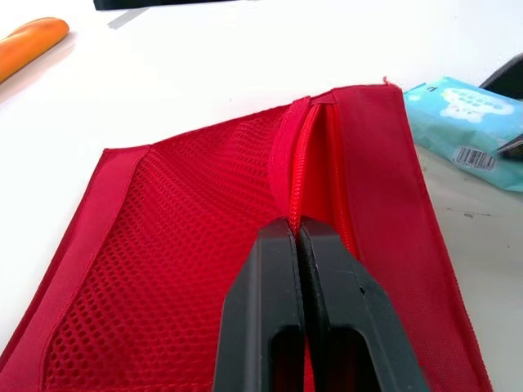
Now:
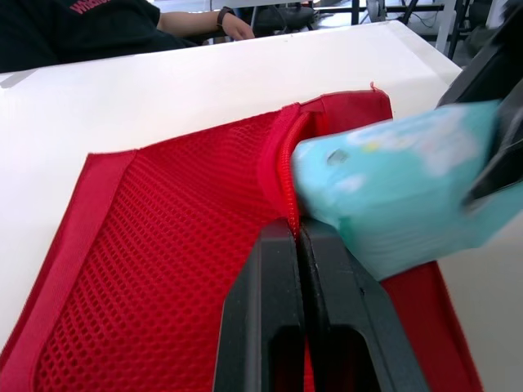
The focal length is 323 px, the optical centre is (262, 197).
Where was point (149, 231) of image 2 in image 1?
moved
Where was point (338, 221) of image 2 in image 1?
moved
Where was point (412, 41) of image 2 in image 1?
out of view
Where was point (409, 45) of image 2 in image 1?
out of view
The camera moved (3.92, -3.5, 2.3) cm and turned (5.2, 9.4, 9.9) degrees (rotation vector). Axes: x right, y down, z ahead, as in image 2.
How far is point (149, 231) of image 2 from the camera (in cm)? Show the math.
In image 1: it moved, so can't triangulate
Depth ≈ 13.5 cm
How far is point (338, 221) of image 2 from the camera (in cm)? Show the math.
In image 1: it moved, so can't triangulate
Depth ≈ 9.0 cm
